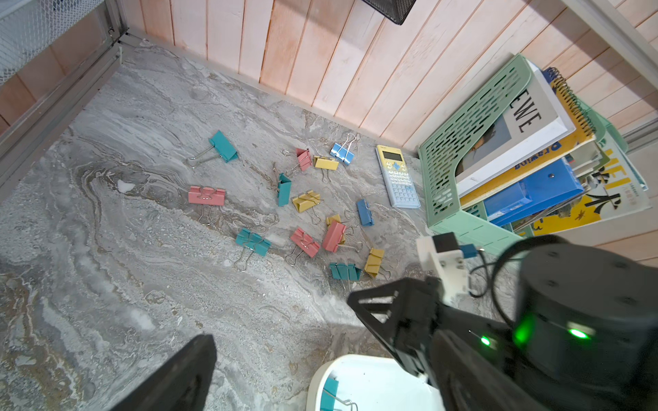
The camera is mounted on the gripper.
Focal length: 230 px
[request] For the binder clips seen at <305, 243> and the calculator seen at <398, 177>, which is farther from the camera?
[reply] The calculator
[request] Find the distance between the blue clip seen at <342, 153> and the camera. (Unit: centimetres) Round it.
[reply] 52 centimetres
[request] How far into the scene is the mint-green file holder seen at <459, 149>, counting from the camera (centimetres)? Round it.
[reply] 53 centimetres
